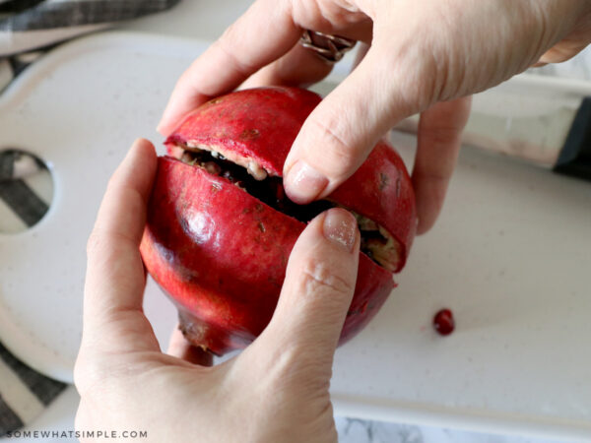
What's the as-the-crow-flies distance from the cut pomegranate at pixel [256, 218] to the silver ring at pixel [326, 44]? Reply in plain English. That's roughly 10.5 cm.
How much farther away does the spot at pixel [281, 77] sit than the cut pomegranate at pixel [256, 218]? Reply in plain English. 10.1 cm, approximately.
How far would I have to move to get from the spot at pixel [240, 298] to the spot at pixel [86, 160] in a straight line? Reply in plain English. My estimate is 13.1 cm.
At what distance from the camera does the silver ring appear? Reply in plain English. About 32.7 cm from the camera.
